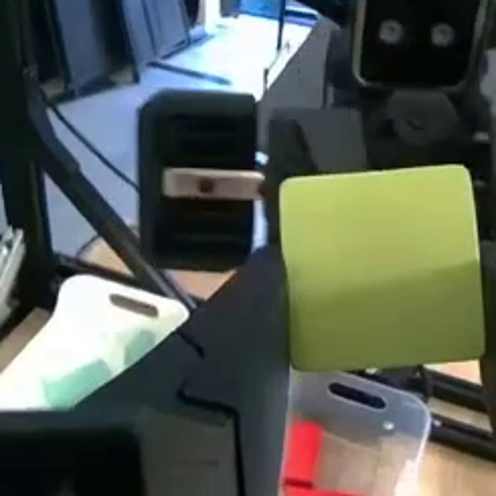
Input: will need to grip the yellow-green block at <375, 227>, how wide is it
Tell me briefly.
Output: Maybe 2.8 cm.
